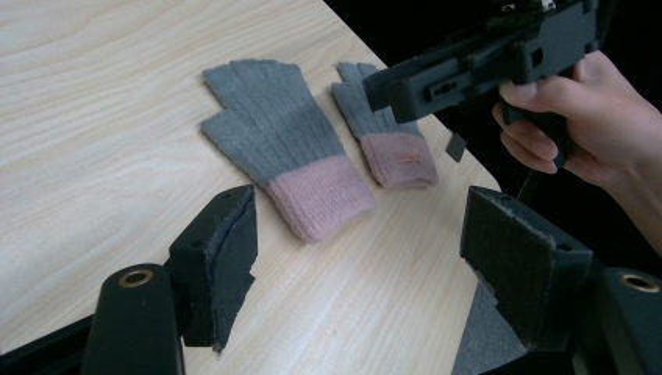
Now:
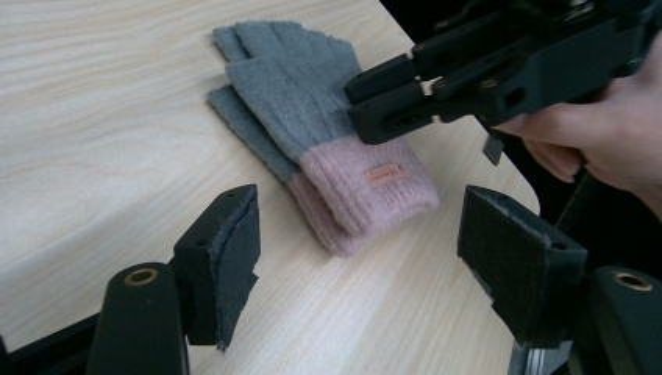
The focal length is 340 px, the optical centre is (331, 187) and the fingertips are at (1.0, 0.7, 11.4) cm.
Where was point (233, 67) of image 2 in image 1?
[220, 101]
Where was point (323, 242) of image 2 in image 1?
[296, 233]
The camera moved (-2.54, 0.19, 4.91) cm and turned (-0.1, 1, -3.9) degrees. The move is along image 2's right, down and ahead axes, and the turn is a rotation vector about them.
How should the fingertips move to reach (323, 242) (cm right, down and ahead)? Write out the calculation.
Match in image 1: (296, 233)
Lens distortion: small
With the camera's turn undone = (296, 233) rotated by (0.1, -1, 3.9) degrees = (287, 230)
Disparity in x = 287 - 323 = -36 px
Pixels from centre = 287 - 331 = -44 px
Depth = (focal length · move right - pixels from centre · move ahead) / disparity = (340 · (-2.54) - (-44) · 4.91) / (-36) = (-863.6 - (-216.04)) / (-36) = -647.56 / (-36) = 18.0 cm
Right of the camera = (x - centre x) · depth / focal length = (323 - 331) · 18.0 / 340 = -0.4 cm
Down from the camera = (y - centre y) · depth / focal length = (242 - 187) · 18.0 / 340 = 2.9 cm
From the fingertips = (right, down, depth) - fingertips = (-0.4, 2.9, 18.0) - (1.0, 0.7, 11.4) = (-1.4, 2.2, 6.6) cm
Between the fingers? no
